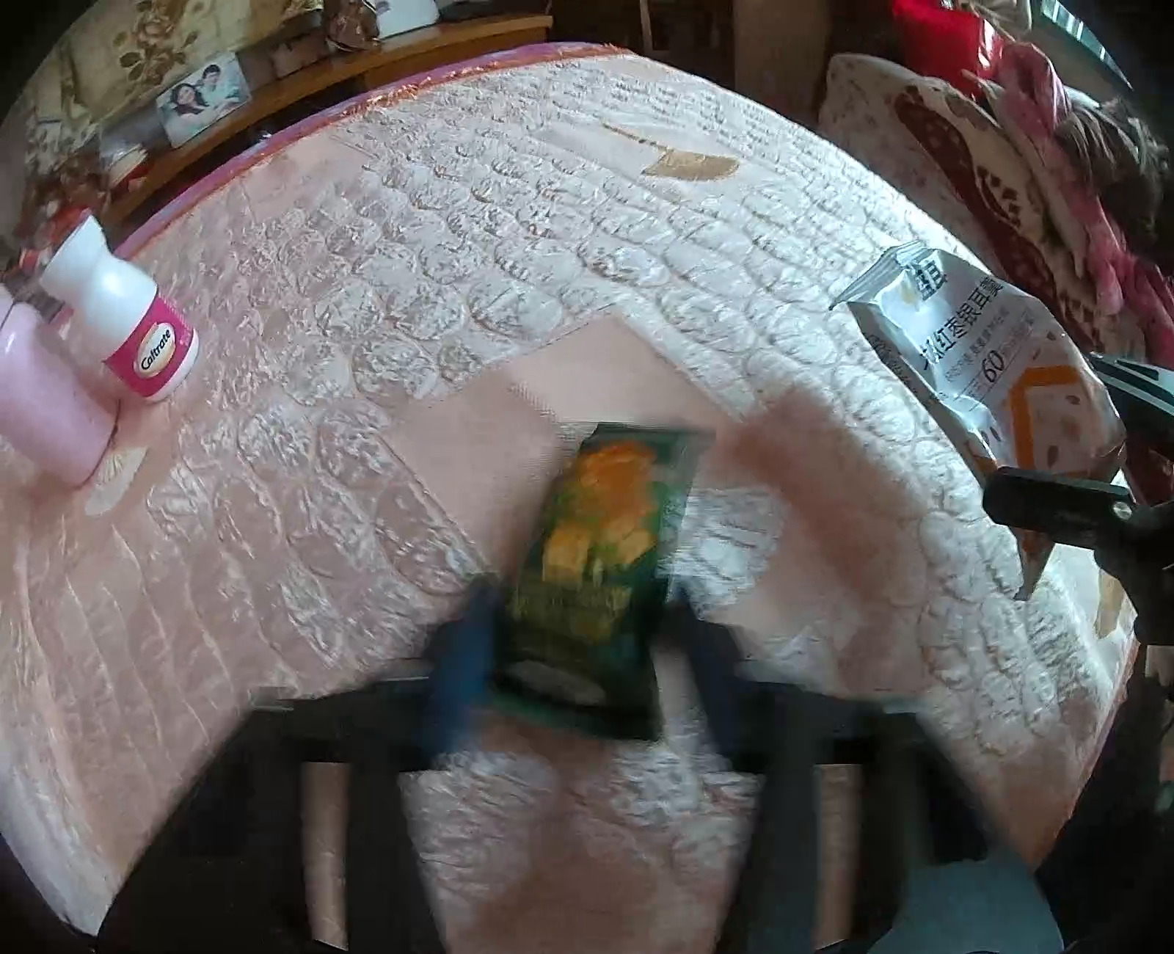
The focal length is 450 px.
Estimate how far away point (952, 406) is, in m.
0.10
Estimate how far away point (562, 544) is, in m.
0.10
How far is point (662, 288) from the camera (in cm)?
17.6
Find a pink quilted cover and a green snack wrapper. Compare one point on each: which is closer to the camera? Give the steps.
Pink quilted cover: pixel (470, 263), depth ≈ 18.4 cm
Green snack wrapper: pixel (585, 604), depth ≈ 9.6 cm
Depths: 9.6 < 18.4
Answer: green snack wrapper
